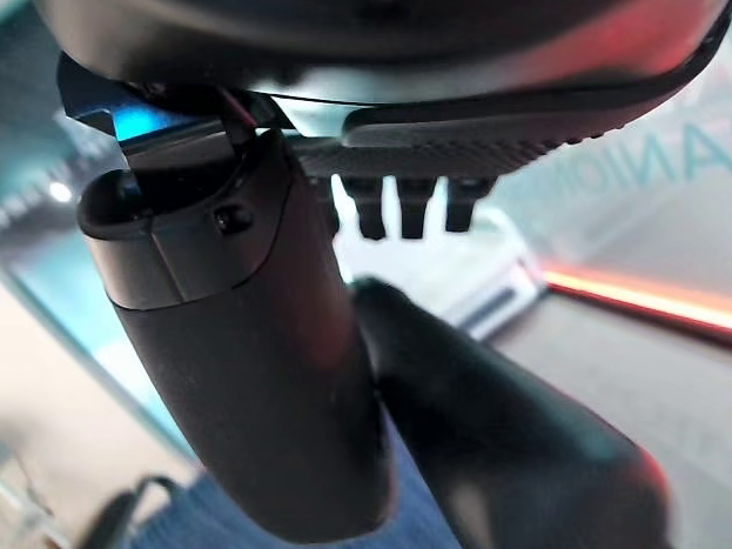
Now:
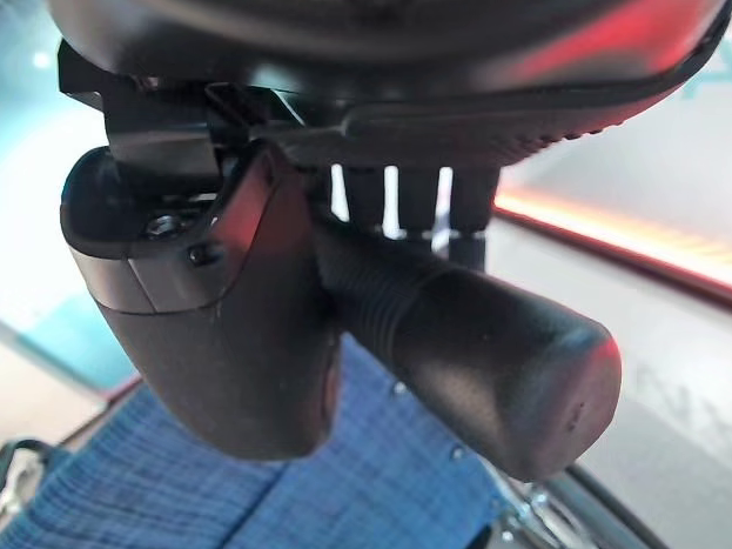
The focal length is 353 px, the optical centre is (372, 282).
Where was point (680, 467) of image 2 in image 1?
[719, 517]
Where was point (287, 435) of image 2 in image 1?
on the gripper
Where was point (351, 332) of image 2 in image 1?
on the gripper
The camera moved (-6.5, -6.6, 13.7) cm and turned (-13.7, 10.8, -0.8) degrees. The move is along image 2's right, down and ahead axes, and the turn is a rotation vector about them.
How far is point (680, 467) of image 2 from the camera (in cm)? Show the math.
In image 1: (719, 517)
Lens distortion: too large to triangulate
Estimated depth ≈ 52.8 cm
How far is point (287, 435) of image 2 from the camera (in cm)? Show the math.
In image 1: it moves with the camera, so can't triangulate
Estimated depth ≈ 7.7 cm
